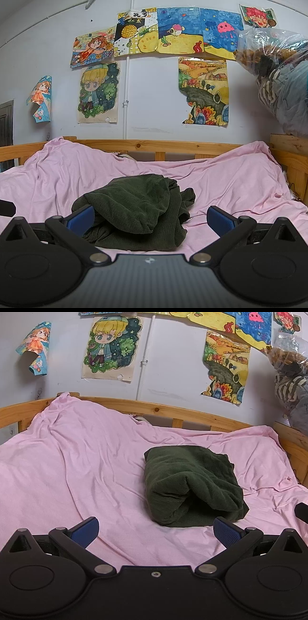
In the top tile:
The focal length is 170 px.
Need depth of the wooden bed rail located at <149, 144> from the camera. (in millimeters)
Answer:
About 878 mm.
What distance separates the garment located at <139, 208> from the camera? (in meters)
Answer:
About 0.392 m.
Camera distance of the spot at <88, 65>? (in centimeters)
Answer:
About 95.5 cm.
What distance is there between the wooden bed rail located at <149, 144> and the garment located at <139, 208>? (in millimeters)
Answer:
About 514 mm.
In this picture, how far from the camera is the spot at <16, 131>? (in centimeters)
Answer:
About 112.2 cm.
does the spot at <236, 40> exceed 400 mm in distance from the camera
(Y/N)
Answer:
Y.
